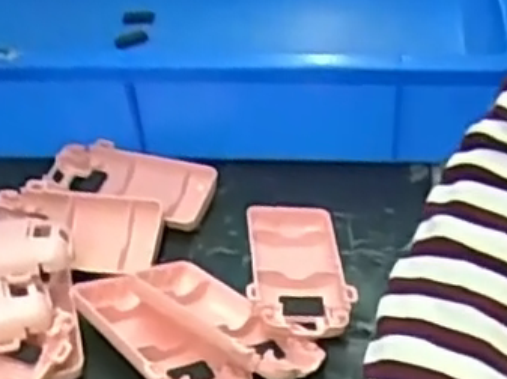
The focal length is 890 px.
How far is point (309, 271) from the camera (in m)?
0.452
